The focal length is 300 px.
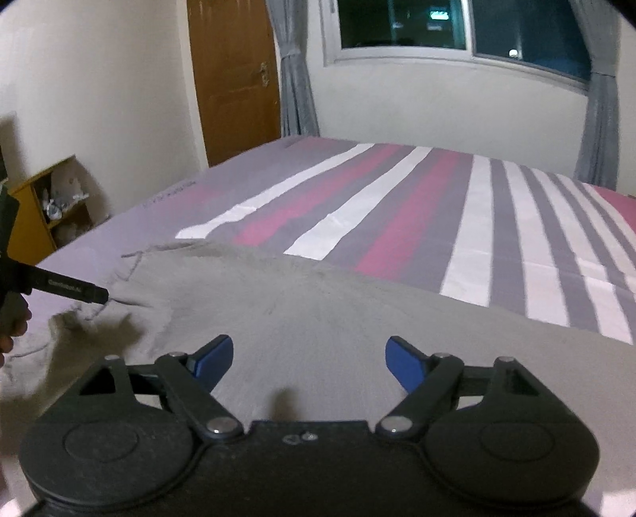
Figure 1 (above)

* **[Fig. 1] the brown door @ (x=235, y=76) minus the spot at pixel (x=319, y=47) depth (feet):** 1
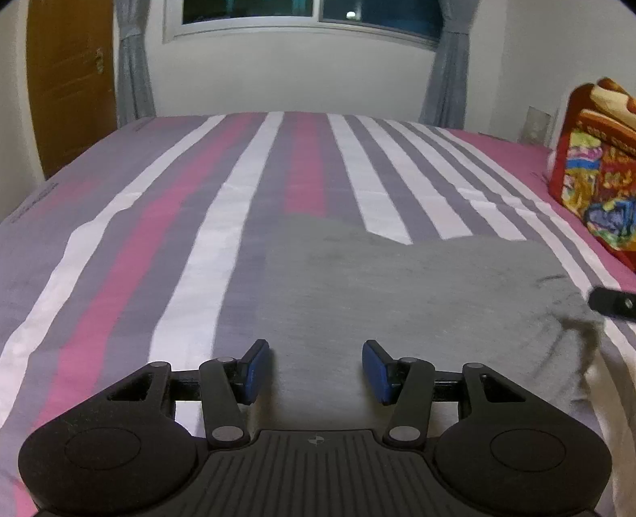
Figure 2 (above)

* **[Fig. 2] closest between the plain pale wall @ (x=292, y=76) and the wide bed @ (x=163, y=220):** wide bed
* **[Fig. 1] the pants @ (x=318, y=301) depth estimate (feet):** 1
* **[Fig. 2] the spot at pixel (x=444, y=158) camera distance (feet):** 2
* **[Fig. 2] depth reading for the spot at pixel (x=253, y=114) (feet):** 3
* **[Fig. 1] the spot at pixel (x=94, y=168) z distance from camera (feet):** 5
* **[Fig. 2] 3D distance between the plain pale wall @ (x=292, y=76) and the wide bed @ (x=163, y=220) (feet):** 5
